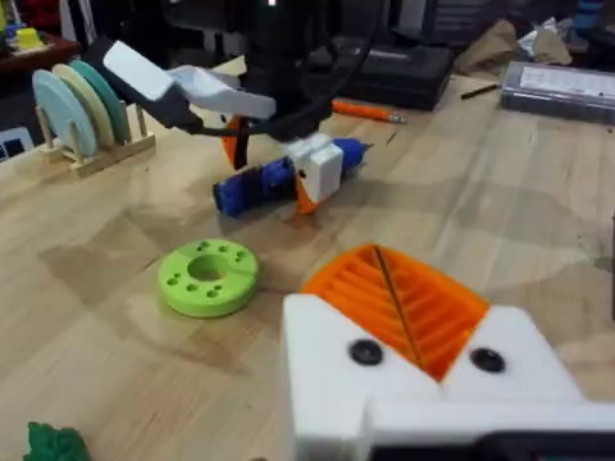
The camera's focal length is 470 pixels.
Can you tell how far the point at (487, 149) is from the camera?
67.4 cm
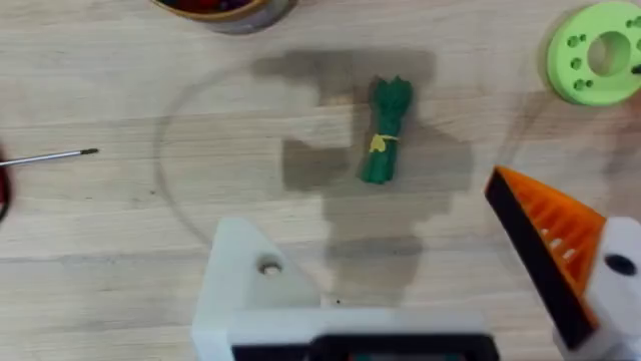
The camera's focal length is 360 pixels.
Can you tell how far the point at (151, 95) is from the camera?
36.9 cm
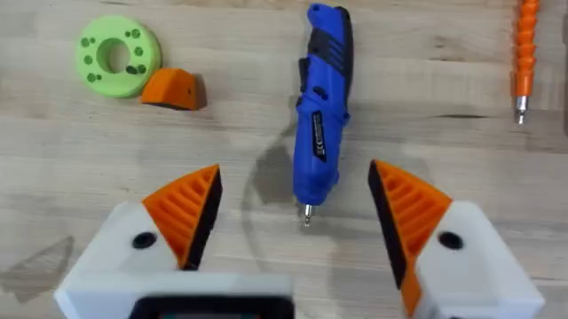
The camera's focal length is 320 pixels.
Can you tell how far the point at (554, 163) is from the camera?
35.2 cm
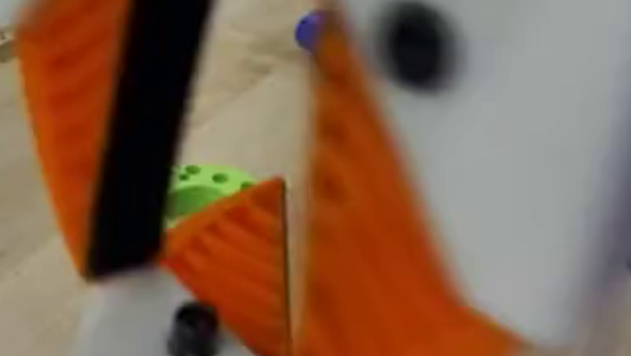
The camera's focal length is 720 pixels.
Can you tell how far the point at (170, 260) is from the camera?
13.7 cm
